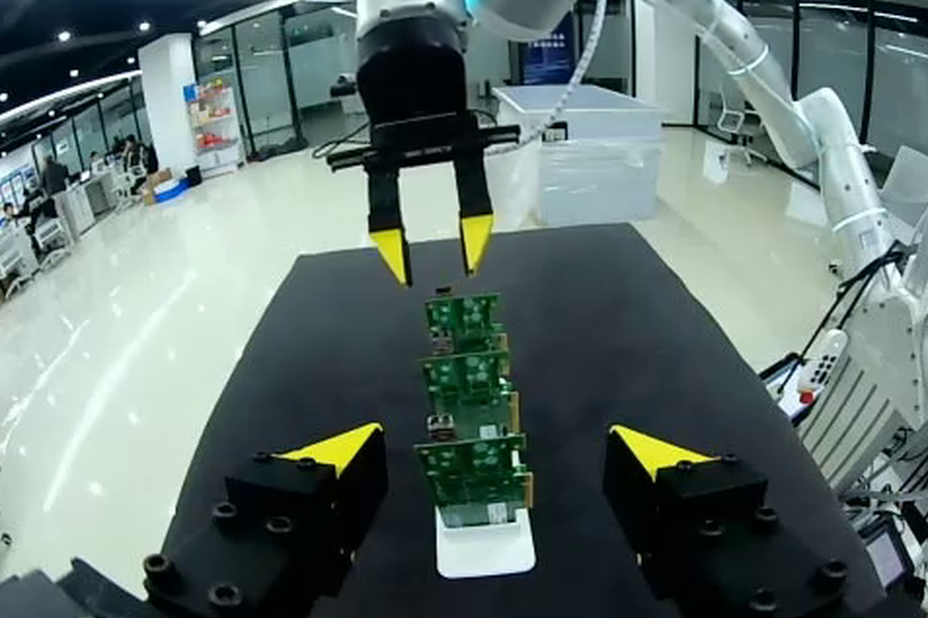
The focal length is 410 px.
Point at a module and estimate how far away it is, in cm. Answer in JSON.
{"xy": [478, 476], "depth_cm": 24.2}
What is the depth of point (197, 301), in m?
2.120
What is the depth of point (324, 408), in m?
0.433
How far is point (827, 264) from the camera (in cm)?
214.1
